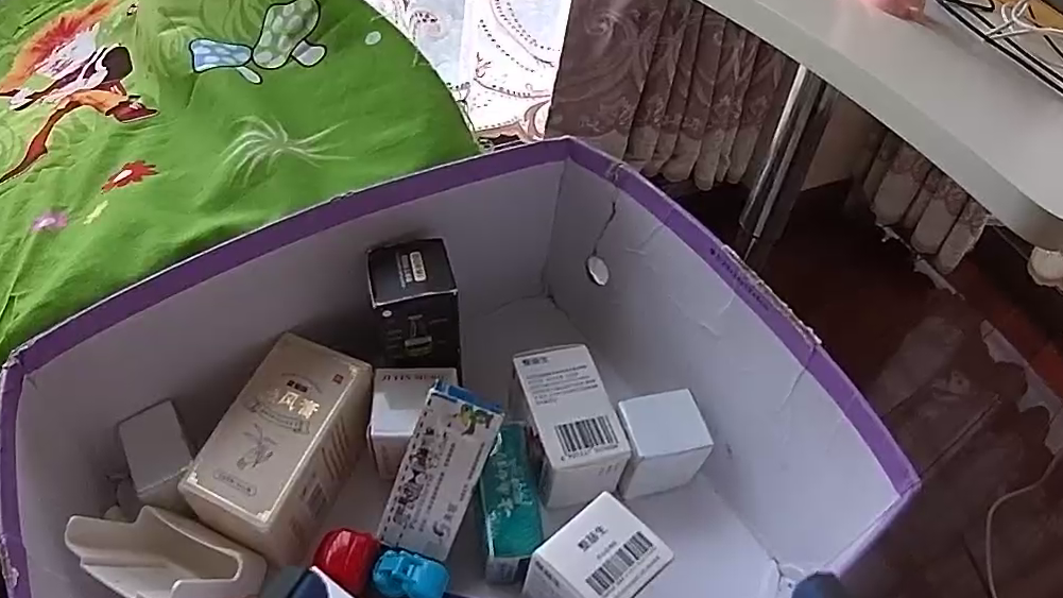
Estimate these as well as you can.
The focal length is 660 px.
the black carton located at [412, 287] longest dimension - 6.0 cm
the black carton located at [412, 287] camera depth - 28.5 cm
the black carton located at [412, 287] width, estimated - 3.8 cm
